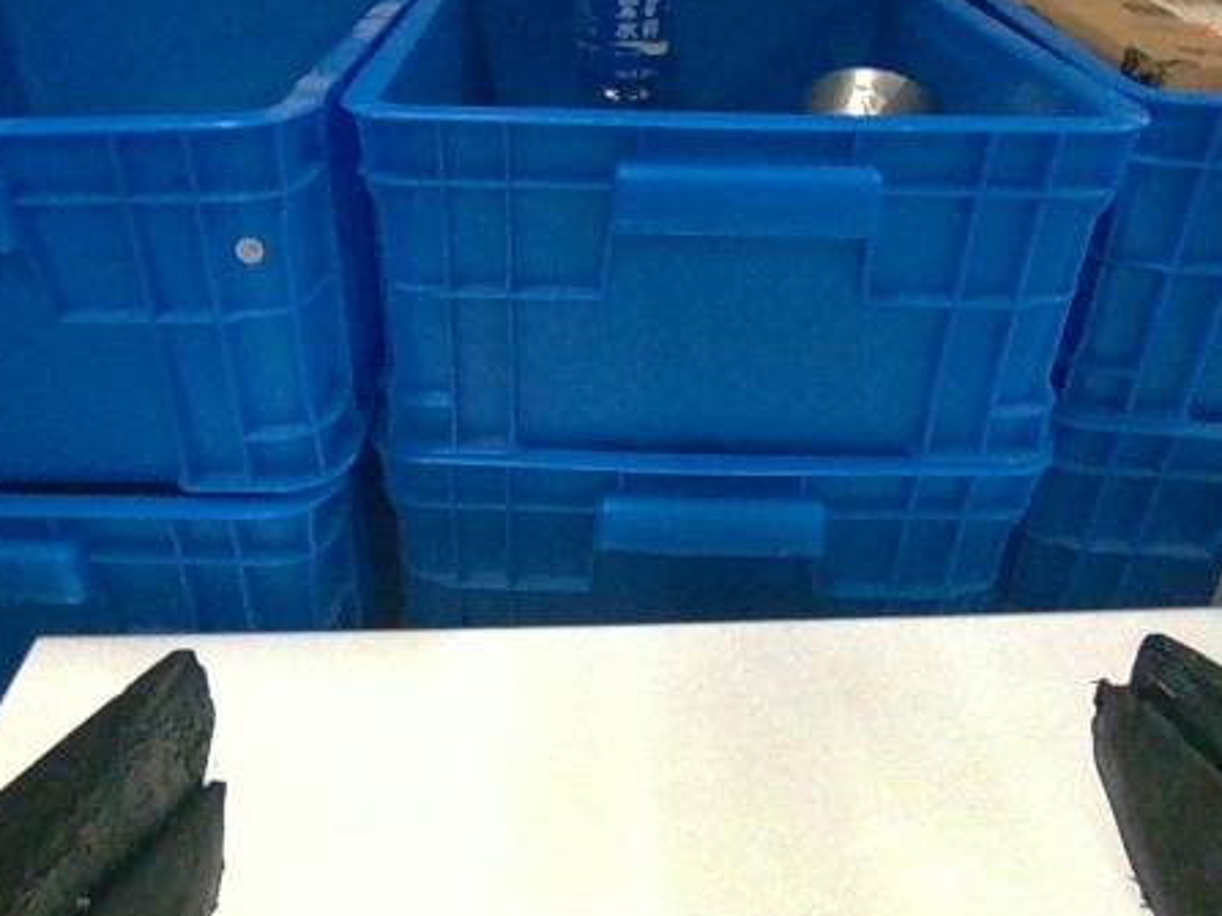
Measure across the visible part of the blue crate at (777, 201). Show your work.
Actual size ≈ 29.2 cm
Edges: (374, 197), (1104, 206)
Size in pixels = √((1104 − 374)² + (206 − 197)²) = 730 px
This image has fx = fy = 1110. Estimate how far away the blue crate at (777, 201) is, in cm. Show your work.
Depth = focal length × actual size ÷ size in pixels = 1110 × 29.2 ÷ 730 = 44.4 cm
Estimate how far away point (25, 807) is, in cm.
7.7
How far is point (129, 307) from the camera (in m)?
0.42
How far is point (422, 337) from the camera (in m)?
0.47
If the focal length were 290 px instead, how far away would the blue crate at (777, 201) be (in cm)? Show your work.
Depth = focal length × actual size ÷ size in pixels = 290 × 29.2 ÷ 730 = 11.6 cm
